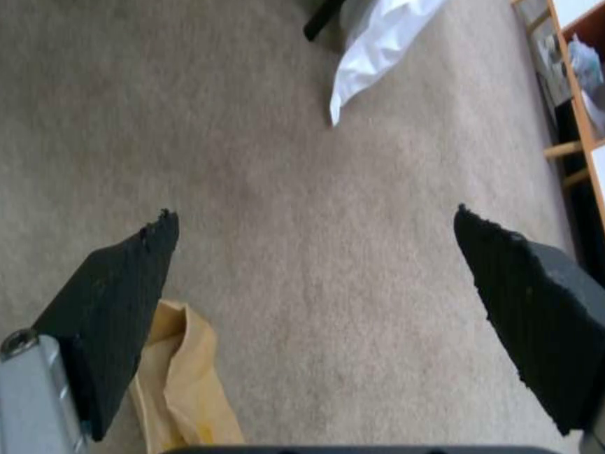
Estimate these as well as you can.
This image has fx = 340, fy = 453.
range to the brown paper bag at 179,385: 325 millimetres
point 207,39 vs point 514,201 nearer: point 207,39
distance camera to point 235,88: 501 millimetres
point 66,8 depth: 371 millimetres
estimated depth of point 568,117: 1775 millimetres
